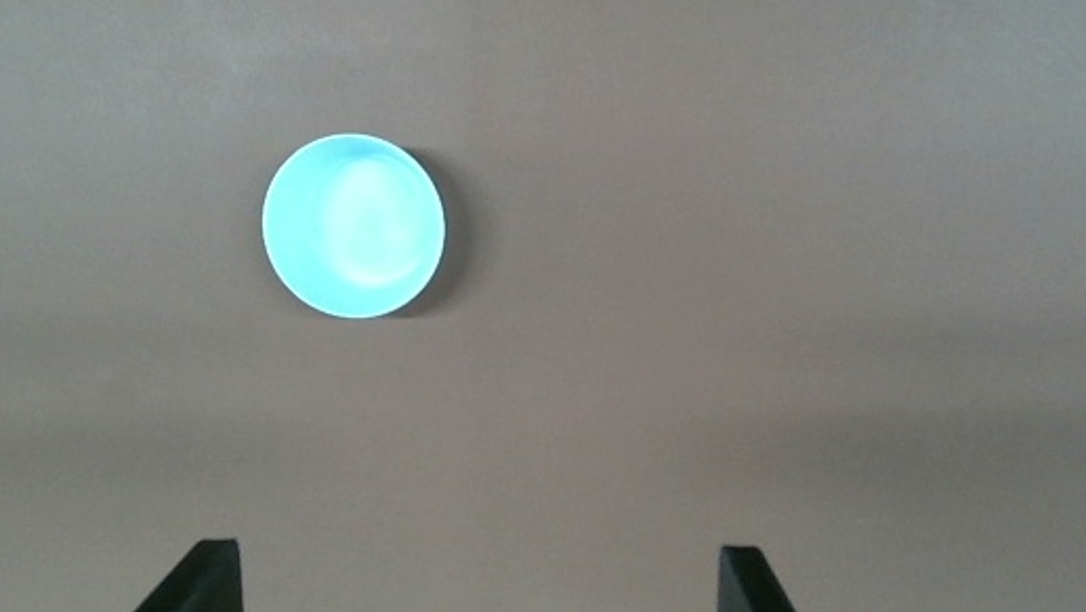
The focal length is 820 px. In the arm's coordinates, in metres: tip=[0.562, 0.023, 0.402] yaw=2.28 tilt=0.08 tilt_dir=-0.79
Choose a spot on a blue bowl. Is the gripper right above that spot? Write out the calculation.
Blue bowl: pixel (356, 228)
Spot straight below the gripper: (564, 283)
Gap right in the image ≈ -0.143 m
Gap up in the image ≈ 0.040 m
Image right, in the arm's axes = (cos(yaw), sin(yaw)) = (cos(2.28), sin(2.28)) = (-0.651, 0.759)
Image up, in the arm's axes = (-sin(yaw), cos(yaw)) = (-0.759, -0.651)
Move = gap right · image right + gap up · image up = -0.143 · (-0.651, 0.759) + 0.040 · (-0.759, -0.651) = (0.063, -0.135) m
New position = tip + move = (0.562, 0.023) + (0.063, -0.135) = (0.625, -0.112) m
Length of the move = √(0.063² + (-0.135)²) = 0.149 m
Lined up (within 0.02 m)? 0.149 ≥ 0.02, so no
